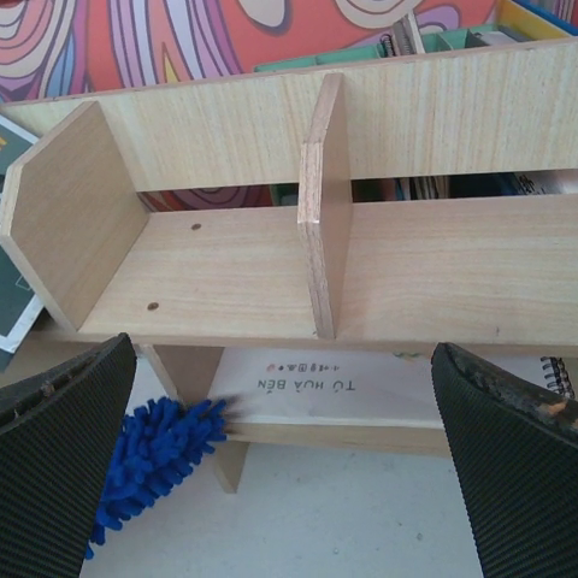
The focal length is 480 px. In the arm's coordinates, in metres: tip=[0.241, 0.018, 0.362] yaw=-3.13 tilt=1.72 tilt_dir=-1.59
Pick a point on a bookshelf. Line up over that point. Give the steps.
Bookshelf: at (562, 273)
Where the gripper would land: (325, 504)
Error right in the picture ≈ 0.157 m
Error up in the picture ≈ 0.130 m
Picture right, in the arm's axes = (cos(yaw), sin(yaw)) = (cos(-3.13), sin(-3.13)) = (-1.000, -0.012)
Picture up, in the arm's axes = (-sin(yaw), cos(yaw)) = (0.012, -1.000)
Move = error right × picture right + error up × picture up = 0.157 × (-1.000, -0.012) + 0.130 × (0.012, -1.000) = (-0.155, -0.132) m
Goal = tip + move = (0.241, 0.018) + (-0.155, -0.132) = (0.086, -0.114) m
Distance to move = √((-0.155)² + (-0.132)²) = 0.204 m
Lined up already (within 0.02 m)? 0.204 ≥ 0.02, so no
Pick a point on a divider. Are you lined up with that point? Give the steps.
Divider: at (325, 207)
Where the gripper would land: (325, 504)
Error right in the picture ≈ 0.016 m
Error up in the picture ≈ 0.119 m
Picture right, in the arm's axes = (cos(yaw), sin(yaw)) = (cos(-3.13), sin(-3.13)) = (-1.000, -0.012)
Picture up, in the arm's axes = (-sin(yaw), cos(yaw)) = (0.012, -1.000)
Move = error right × picture right + error up × picture up = 0.016 × (-1.000, -0.012) + 0.119 × (0.012, -1.000) = (-0.015, -0.119) m
Goal = tip + move = (0.241, 0.018) + (-0.015, -0.119) = (0.226, -0.101) m
Distance to move = √((-0.015)² + (-0.119)²) = 0.120 m
Lined up (within 0.02 m)? 0.120 ≥ 0.02, so no
